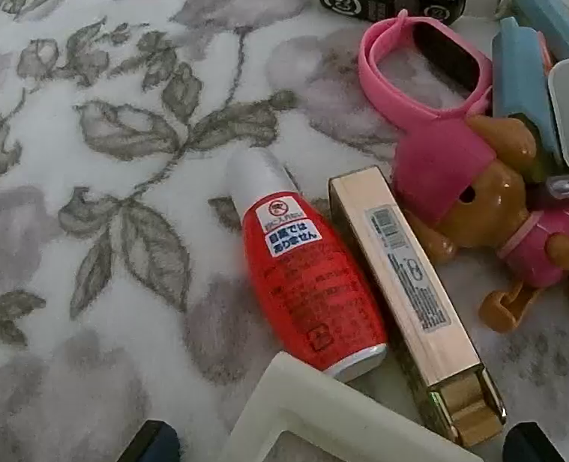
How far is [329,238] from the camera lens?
12.1 centimetres

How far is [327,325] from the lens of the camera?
10.7 centimetres

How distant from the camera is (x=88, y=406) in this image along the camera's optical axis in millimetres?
117

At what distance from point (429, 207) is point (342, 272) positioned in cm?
2.9

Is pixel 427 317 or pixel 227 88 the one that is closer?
pixel 427 317

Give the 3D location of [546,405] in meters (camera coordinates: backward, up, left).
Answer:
(-0.108, -0.048, -0.074)

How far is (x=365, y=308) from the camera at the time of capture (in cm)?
10.9

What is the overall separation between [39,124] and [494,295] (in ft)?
0.624

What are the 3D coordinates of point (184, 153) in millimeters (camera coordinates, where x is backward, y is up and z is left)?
(-162, 28, 36)

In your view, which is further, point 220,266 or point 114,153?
point 114,153

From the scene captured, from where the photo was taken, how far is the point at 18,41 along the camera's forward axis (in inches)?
8.82

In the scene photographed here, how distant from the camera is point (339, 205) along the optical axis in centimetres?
12.6

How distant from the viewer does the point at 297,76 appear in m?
0.181

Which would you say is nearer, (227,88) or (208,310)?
(208,310)

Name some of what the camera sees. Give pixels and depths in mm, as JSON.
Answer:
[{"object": "gold tube", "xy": [415, 306], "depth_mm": 107}, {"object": "toy dog", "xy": [498, 216], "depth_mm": 113}, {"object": "red bottle", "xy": [306, 276], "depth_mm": 114}]

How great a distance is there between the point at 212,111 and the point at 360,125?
5.6cm

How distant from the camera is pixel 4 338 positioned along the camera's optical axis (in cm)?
13.0

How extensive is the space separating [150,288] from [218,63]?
105mm
